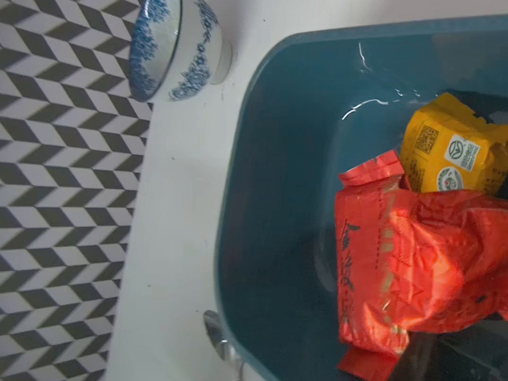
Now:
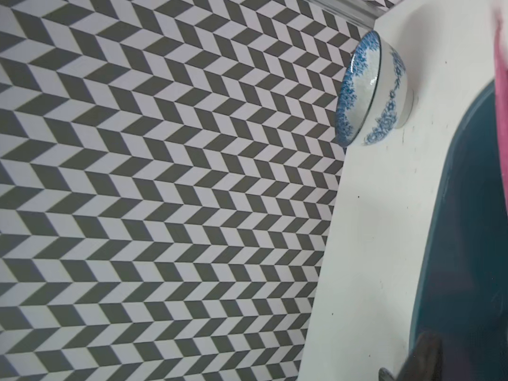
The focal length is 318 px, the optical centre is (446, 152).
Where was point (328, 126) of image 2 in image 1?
[123, 77]
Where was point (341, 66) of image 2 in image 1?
[135, 5]
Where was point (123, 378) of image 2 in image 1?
out of view
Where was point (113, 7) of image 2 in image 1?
out of view
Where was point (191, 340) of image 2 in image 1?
out of view
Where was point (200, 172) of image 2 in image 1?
out of view
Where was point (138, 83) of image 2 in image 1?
out of view
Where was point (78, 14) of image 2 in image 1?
out of view
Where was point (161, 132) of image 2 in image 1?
out of view
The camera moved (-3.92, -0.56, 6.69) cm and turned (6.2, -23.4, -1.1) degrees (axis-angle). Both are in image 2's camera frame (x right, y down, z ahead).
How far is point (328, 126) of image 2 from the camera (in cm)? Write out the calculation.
In image 1: (123, 77)
Lens distortion: small
With the camera's turn undone = (123, 77) rotated by (-6.2, 23.4, 1.1) degrees = (321, 123)
Parallax in x = 321 - 328 = -7 px, too small to triangulate
Depth ≈ 56.5 cm
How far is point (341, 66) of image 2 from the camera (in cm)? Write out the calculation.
In image 1: (135, 5)
Lens distortion: small, but non-square pixels can throw off triangulation
Depth ≈ 56.6 cm
